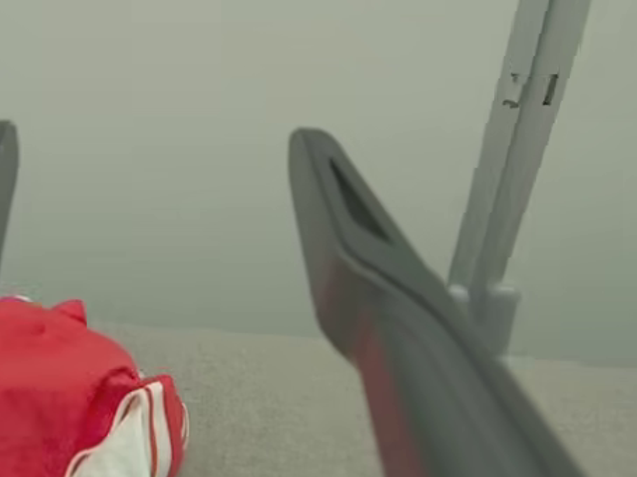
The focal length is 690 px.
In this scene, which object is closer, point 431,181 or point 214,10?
point 214,10

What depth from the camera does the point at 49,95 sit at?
0.564 meters

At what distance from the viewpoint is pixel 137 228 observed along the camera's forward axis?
2.191 ft

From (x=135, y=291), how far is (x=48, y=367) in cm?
38.5

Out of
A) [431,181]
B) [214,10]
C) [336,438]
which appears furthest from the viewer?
[431,181]

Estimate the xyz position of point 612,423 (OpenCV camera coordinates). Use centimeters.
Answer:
(17.1, 10.8, 49.1)

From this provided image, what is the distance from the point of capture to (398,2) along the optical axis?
606 mm

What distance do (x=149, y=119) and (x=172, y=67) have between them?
0.180 ft

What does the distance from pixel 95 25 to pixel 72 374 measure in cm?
33.0

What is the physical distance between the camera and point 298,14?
588mm

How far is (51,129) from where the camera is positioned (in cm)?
58.3

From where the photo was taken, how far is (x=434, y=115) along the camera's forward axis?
67.4cm

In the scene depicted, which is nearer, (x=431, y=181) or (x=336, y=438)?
(x=336, y=438)

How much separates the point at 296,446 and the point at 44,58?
1.202 ft

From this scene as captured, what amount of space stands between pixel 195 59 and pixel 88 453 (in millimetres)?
379

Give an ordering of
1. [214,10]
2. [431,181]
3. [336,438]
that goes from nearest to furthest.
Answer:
[336,438], [214,10], [431,181]

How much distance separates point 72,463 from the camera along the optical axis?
30.1cm

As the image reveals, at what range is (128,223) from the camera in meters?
0.661

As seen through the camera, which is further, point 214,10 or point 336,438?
point 214,10

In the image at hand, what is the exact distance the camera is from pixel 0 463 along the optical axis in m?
0.300

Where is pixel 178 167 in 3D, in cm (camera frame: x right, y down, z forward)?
(-12.9, -6.5, 64.2)

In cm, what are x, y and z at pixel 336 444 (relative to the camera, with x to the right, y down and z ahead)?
(0.7, 11.4, 42.3)

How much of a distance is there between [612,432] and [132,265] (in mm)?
418
